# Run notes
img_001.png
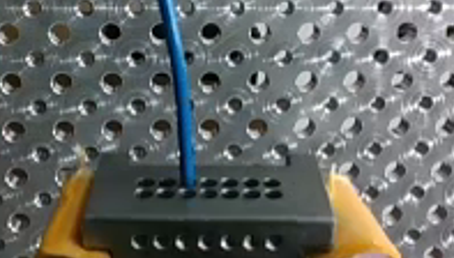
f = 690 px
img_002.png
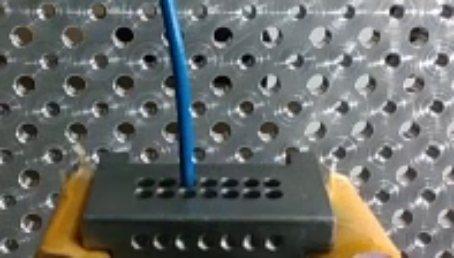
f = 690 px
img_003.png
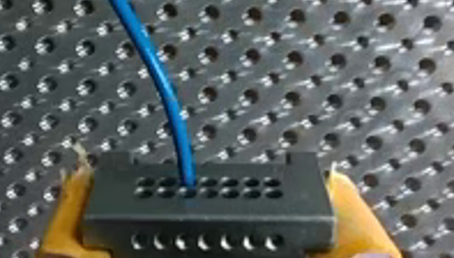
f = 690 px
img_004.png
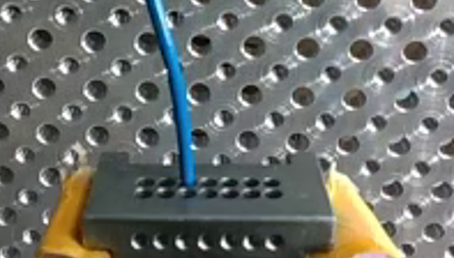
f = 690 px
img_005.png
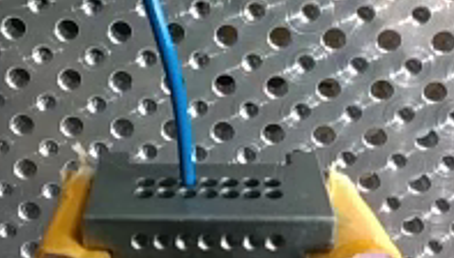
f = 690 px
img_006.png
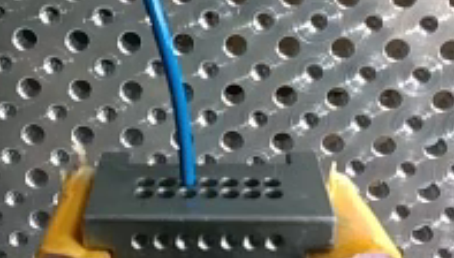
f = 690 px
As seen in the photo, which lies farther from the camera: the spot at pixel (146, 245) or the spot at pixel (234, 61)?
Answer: The spot at pixel (234, 61).
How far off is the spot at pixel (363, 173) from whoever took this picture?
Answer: 28.5 cm.
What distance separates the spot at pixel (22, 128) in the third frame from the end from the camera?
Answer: 27.4 cm.
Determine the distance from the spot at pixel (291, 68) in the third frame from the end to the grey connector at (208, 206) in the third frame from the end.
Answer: 15.4 cm.
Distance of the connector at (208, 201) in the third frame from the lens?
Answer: 11.7 cm.
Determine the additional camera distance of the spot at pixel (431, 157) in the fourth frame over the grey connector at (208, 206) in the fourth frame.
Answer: 16.7 cm.
